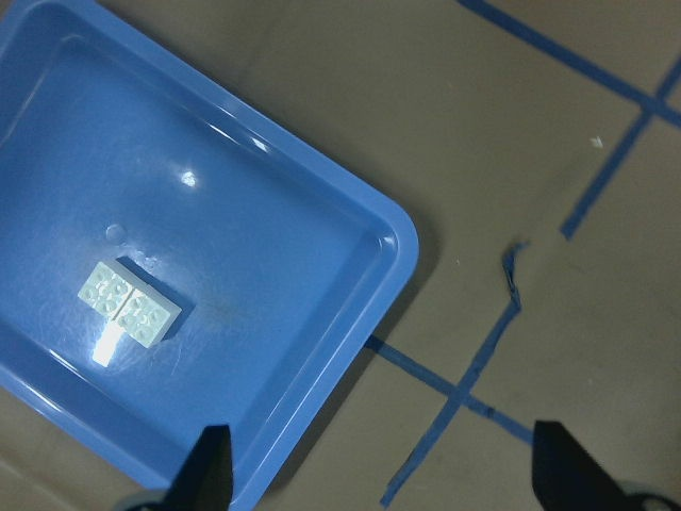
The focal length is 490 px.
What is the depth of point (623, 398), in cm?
34.2
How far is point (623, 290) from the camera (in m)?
0.34
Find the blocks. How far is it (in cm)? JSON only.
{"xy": [131, 305], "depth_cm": 35.3}
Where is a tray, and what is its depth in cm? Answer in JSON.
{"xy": [267, 213], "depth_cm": 35.8}
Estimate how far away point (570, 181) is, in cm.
33.7
